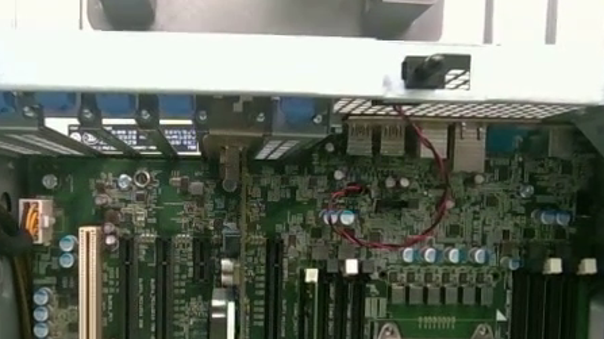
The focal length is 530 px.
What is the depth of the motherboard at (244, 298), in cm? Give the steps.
Actual span ~ 27.1 cm
Opposite edges: (34, 296), (511, 302)
Apparent span = sqrt((511 - 34)**2 + (302 - 296)**2) = 477 px
Depth = focal length * actual span / apparent span = 530 * 27.1 / 477 = 30.1 cm
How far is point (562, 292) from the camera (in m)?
0.304
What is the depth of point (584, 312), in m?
0.308
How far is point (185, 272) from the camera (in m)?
0.301
